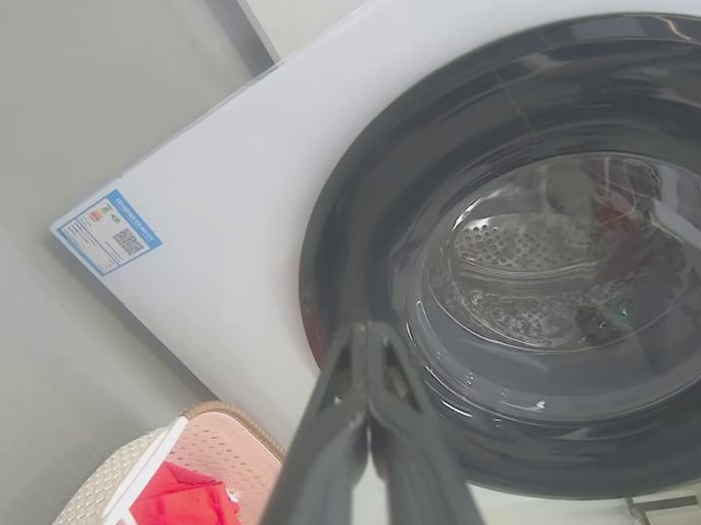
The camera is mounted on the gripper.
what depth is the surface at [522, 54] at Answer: From where the picture was taken, the surface at [522, 54] is about 33.2 cm away.
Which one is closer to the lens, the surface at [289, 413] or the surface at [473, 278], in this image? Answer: Of the surface at [289, 413] and the surface at [473, 278], the one in front from the camera's view is the surface at [473, 278].
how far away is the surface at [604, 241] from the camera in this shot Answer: The camera is separated from the surface at [604, 241] by 42.4 cm.
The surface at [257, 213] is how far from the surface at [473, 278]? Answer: From the surface at [473, 278] to the surface at [257, 213] it is 22.1 cm.
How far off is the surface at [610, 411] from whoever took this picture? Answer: The surface at [610, 411] is at a depth of 48.6 cm.
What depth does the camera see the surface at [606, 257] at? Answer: Seen from the camera, the surface at [606, 257] lies at a depth of 43.3 cm.
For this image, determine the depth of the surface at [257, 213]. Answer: Judging by eye, the surface at [257, 213] is 47.9 cm from the camera.
